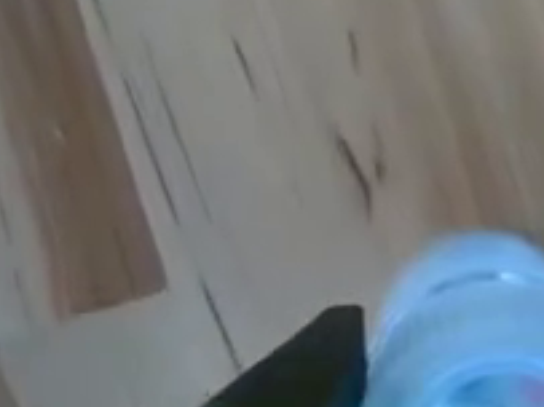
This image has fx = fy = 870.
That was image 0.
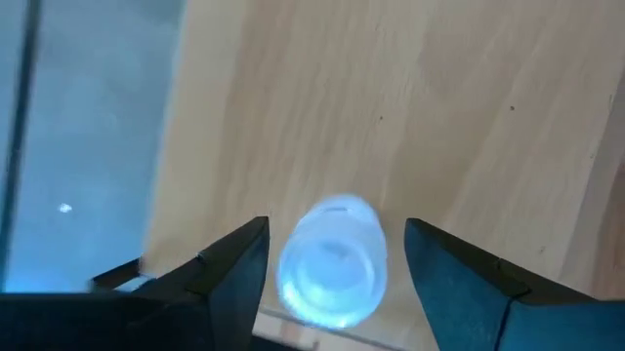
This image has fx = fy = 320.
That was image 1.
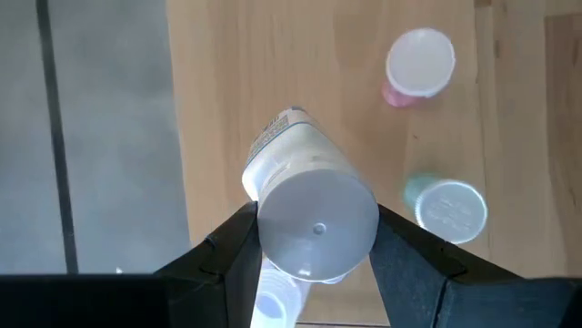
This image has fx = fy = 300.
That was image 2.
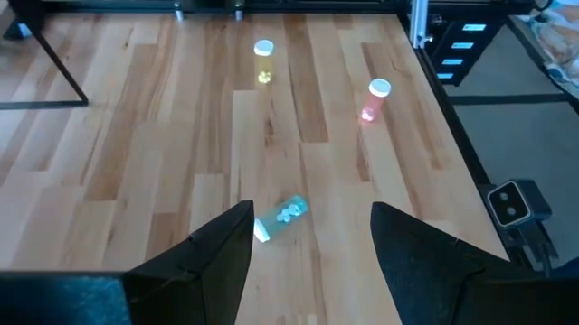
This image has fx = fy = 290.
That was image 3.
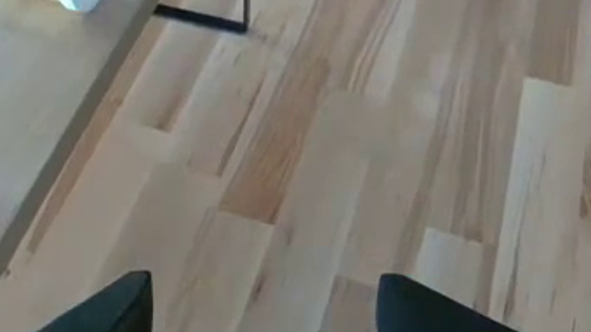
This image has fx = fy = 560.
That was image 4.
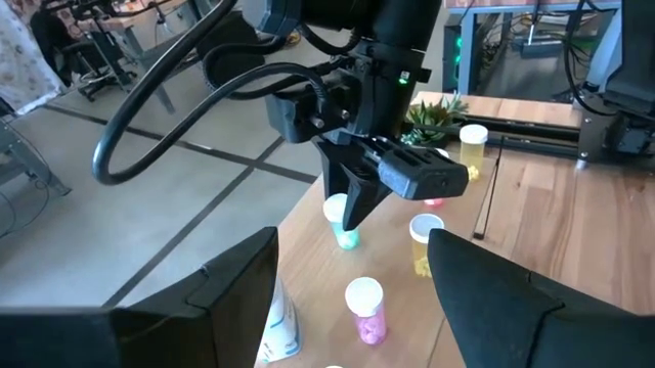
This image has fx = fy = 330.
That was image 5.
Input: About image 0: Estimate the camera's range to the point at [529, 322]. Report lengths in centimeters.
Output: 8.7cm
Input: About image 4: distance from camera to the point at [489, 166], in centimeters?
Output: 38.9cm
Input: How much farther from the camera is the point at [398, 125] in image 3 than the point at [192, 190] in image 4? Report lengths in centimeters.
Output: 6.4cm
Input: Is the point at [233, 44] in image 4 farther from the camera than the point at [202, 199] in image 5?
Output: nope
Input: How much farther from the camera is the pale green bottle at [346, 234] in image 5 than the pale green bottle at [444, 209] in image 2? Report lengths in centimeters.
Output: 20.2cm
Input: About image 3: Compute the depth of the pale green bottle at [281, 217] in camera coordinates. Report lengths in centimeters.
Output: 32.9cm
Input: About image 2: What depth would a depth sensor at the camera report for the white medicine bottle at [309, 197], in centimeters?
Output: 9.2cm
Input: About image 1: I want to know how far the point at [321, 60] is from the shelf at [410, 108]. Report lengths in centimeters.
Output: 4.6cm
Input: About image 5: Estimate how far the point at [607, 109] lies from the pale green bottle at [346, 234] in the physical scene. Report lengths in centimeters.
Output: 56.1cm
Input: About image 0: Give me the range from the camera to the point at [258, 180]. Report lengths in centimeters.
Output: 15.7cm
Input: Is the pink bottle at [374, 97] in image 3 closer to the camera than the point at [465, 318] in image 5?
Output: nope
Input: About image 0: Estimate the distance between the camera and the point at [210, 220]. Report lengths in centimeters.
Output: 15.9cm
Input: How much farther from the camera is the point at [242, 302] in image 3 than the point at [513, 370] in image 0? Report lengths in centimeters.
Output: 21.4cm
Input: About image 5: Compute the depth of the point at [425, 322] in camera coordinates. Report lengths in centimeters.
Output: 26.9cm
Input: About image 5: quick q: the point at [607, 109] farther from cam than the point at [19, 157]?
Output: nope
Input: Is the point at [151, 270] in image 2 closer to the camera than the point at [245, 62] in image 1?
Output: nope
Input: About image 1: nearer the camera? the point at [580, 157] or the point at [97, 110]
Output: the point at [580, 157]
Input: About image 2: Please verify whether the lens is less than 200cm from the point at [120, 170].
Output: yep
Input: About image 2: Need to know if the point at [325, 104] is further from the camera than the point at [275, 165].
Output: yep
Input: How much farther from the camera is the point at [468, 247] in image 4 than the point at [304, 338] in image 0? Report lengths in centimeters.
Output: 26.1cm
